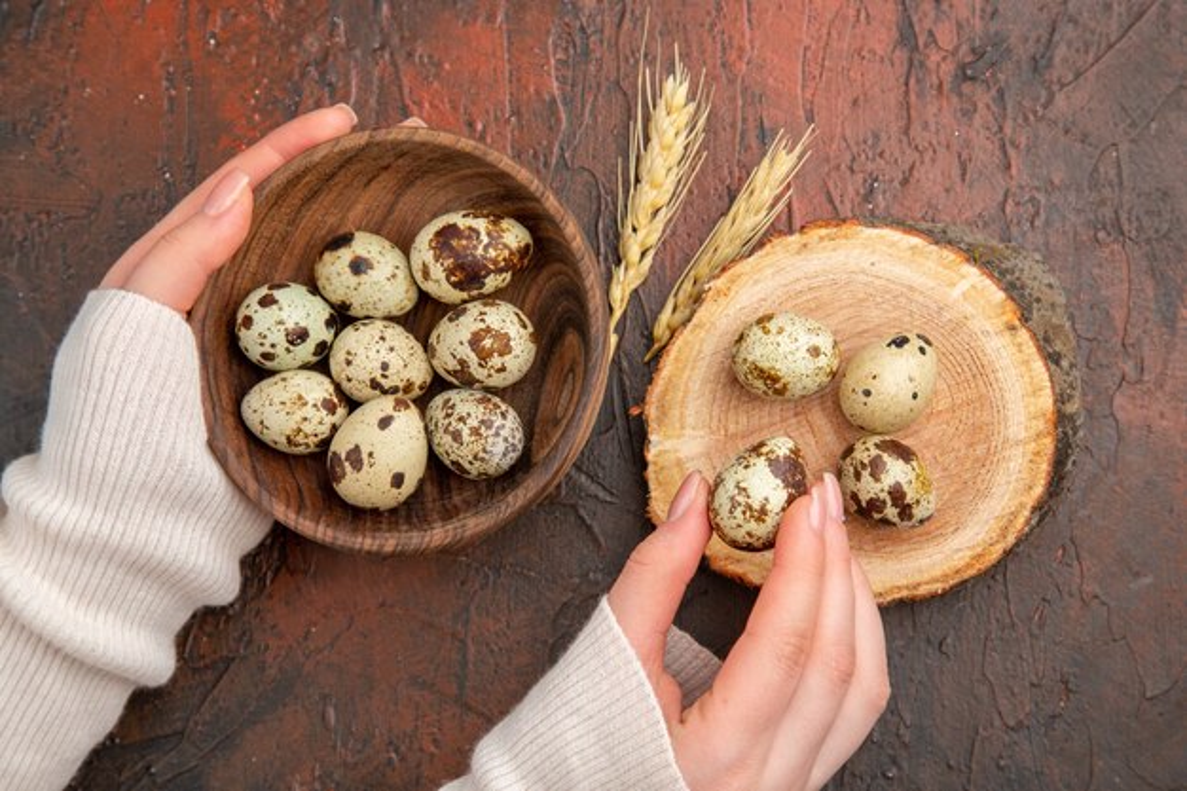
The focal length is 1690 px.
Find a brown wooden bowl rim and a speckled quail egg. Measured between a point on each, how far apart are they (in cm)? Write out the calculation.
Brown wooden bowl rim: pixel (539, 469), depth ≈ 45.4 cm
Speckled quail egg: pixel (469, 255), depth ≈ 46.5 cm
Gap in the image plane ≈ 6.2 cm
Depth gap = 46.5 − 45.4 = 1.1 cm
Straight-line distance = √(gap in the image plane² + depth gap²) = √(6.2² + 1.1²) = 6.3 cm
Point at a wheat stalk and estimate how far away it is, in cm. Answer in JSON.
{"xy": [655, 177], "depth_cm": 49.4}
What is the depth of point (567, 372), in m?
0.48
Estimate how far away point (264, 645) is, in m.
0.51
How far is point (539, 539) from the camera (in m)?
0.52
